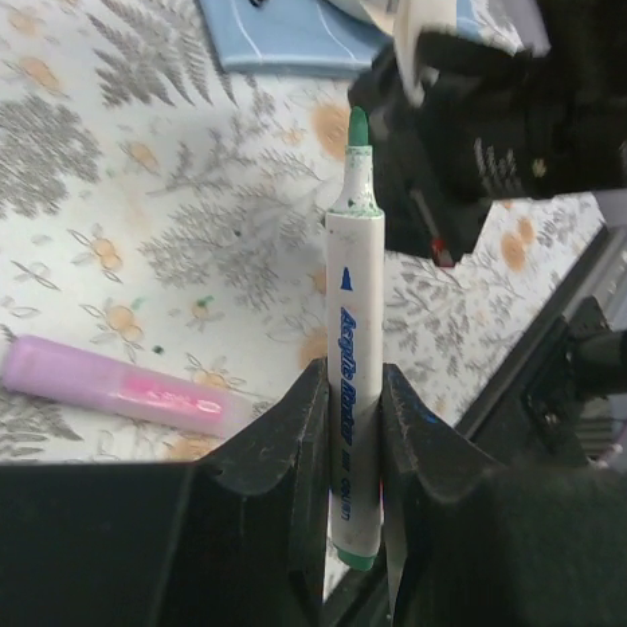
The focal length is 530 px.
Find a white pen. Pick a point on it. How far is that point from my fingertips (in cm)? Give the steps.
Where the fingertips would meet: pixel (355, 373), depth ≈ 14.9 cm
White pen: pixel (353, 220), depth ≈ 10.4 cm
Forward = object depth - fingertip depth = 10.4 - 14.9 = -4.5 cm
Right of the fingertips ≈ 0.0 cm
Down from the fingertips ≈ -3.5 cm
Distance = √(forward² + right² + down²) = √((-4.5)² + 0.0² + (-3.5)²) = 5.7 cm
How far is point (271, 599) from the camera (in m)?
0.062
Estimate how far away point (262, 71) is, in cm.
35.3
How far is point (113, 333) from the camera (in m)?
0.259
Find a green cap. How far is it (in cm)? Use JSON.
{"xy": [357, 136], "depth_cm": 10.5}
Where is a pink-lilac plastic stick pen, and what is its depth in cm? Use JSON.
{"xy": [43, 368], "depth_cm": 22.1}
